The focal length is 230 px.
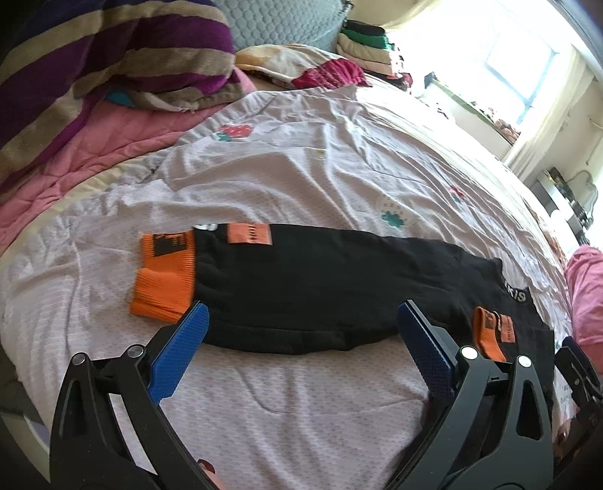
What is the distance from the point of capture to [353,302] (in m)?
0.20

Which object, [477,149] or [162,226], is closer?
[162,226]

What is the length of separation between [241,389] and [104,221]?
0.651 ft

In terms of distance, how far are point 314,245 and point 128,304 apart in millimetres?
184

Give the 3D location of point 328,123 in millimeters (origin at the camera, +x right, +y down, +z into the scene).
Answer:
(56, -239, 431)

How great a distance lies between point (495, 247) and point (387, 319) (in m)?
0.40

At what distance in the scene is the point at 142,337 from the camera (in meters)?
0.13

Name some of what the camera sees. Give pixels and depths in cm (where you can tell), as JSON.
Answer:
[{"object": "orange cuff", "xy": [166, 275], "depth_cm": 16.0}, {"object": "pale bedspread", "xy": [302, 170], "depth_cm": 28.1}, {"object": "pink blanket", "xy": [588, 294]}]

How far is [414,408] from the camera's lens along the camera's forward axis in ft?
0.49

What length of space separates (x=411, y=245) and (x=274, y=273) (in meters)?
0.18

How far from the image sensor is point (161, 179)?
0.770ft

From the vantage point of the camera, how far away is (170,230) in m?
0.19

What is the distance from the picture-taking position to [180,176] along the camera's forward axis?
24.8 centimetres

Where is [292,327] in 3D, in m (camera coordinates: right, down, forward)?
(-0.007, 0.067, 0.172)

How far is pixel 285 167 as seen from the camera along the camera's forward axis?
27.7 cm

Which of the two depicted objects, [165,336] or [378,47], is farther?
[378,47]

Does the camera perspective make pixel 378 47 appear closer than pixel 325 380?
No

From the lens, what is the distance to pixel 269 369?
0.15 m
